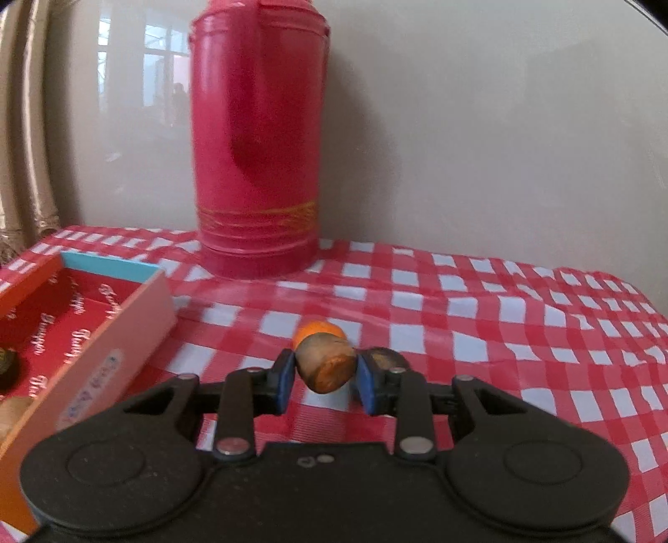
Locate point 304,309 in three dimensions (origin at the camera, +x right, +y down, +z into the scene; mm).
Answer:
(-20, 25, 295)

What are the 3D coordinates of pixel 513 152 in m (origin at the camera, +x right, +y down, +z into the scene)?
(0.265, -0.184, 0.351)

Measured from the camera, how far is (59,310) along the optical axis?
25.7 centimetres

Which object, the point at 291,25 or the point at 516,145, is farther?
the point at 516,145

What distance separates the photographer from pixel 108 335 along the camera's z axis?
0.171m

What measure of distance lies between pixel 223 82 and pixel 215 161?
0.081m

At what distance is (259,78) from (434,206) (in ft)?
0.961

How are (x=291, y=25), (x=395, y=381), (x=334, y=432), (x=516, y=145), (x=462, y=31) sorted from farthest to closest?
(x=516, y=145), (x=462, y=31), (x=291, y=25), (x=334, y=432), (x=395, y=381)

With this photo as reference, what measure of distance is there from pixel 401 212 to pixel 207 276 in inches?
10.82

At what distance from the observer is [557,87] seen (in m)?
0.283

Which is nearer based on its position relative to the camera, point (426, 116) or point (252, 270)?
point (252, 270)

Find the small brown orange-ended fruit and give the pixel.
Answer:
(326, 363)

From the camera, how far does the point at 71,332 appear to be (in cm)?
23.3

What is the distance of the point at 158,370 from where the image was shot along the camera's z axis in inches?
8.54

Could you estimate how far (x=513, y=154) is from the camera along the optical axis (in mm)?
352

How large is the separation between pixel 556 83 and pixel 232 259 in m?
0.505

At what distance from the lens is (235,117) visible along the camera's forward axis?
0.224 metres

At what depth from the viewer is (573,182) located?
0.345 meters
